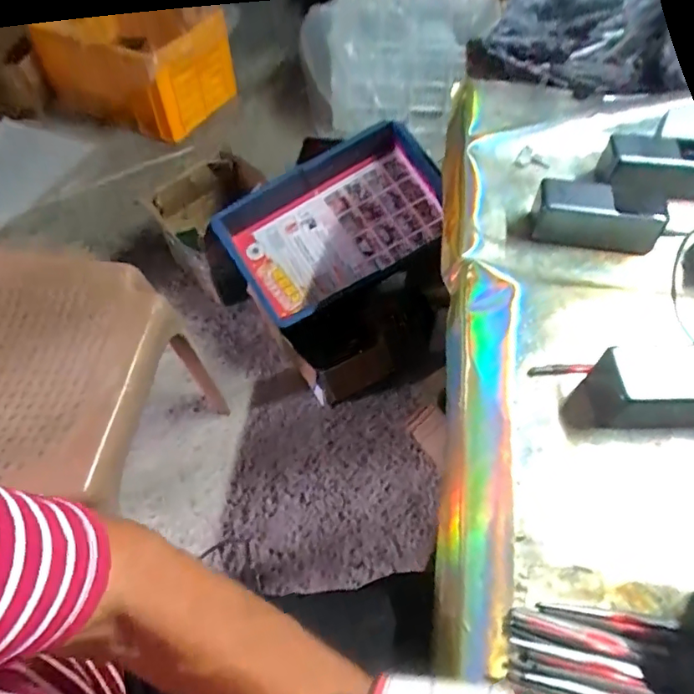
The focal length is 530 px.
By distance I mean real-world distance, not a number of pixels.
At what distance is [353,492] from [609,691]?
25.28 inches

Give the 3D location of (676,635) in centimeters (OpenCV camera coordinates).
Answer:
(22.1, 19.4, 35.7)

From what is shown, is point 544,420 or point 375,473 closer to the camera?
point 544,420

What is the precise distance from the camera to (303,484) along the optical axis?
97.0 centimetres

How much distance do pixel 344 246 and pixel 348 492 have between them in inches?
17.97

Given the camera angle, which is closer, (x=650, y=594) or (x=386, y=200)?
(x=650, y=594)

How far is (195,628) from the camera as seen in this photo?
240 millimetres

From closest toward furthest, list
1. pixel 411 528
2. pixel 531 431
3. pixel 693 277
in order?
pixel 531 431 < pixel 693 277 < pixel 411 528

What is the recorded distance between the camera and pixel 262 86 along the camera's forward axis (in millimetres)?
1490

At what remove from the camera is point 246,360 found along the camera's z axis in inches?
43.18

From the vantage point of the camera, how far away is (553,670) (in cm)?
34.5

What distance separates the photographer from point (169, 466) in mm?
991

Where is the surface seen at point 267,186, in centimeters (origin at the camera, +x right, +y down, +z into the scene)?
(-15.0, -30.2, 100.1)

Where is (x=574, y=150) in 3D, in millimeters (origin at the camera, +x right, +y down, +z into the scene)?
(284, -244, 662)

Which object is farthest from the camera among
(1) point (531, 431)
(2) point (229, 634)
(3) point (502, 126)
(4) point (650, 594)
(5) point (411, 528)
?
(5) point (411, 528)

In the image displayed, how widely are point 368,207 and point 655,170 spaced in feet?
1.771

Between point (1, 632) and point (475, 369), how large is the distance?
0.407 meters

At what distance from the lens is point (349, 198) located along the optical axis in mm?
1049

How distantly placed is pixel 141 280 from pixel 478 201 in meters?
0.436

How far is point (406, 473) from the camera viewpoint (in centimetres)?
96.3

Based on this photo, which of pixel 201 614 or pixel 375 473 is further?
pixel 375 473

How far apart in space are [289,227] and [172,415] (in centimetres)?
43.3

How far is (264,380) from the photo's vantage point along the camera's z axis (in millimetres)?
1072
